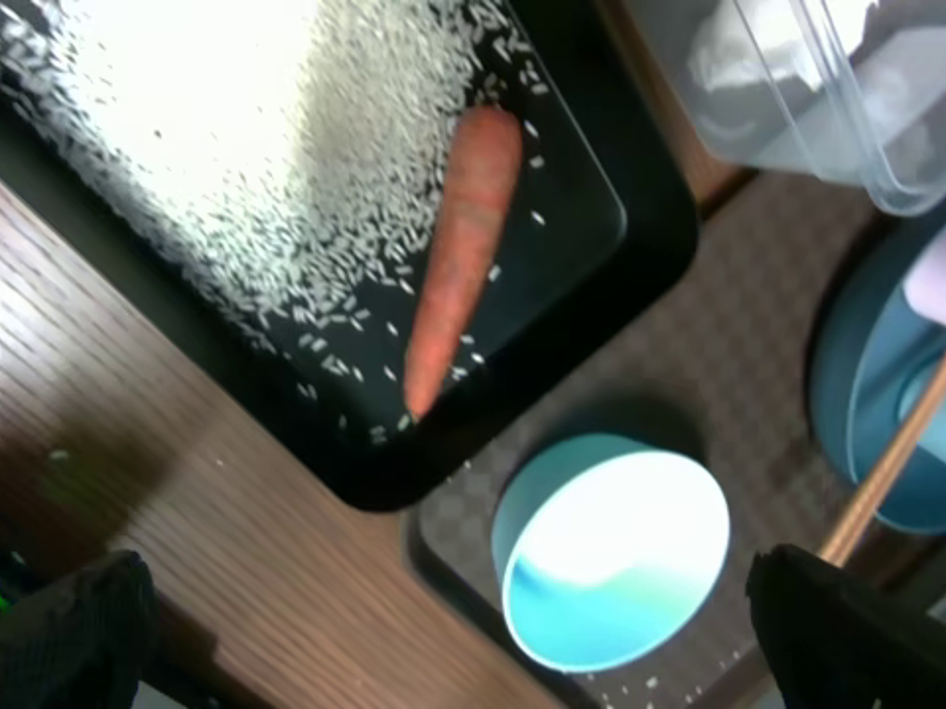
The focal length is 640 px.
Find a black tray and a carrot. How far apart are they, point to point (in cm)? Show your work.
Black tray: at (590, 264), depth ≈ 29.8 cm
Carrot: at (485, 160), depth ≈ 23.9 cm
Offset in the image plane ≈ 6.0 cm
Depth offset = 29.8 - 23.9 = 5.9 cm
Distance = sqrt(offset in the image plane^2 + depth offset^2) = sqrt(6.0^2 + 5.9^2) = 8.4 cm
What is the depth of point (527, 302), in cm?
29.4
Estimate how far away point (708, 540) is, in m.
0.321
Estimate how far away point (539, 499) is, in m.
0.285
